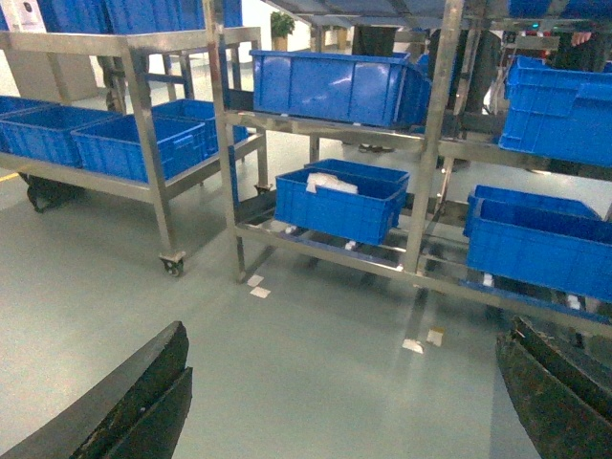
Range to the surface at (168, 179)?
1.468 m
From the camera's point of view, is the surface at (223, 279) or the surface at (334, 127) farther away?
the surface at (223, 279)
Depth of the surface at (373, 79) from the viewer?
1.046 m
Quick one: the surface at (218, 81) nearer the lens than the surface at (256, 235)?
yep
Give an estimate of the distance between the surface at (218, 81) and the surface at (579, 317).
1.231 m
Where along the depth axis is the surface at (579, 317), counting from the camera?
1.046 m
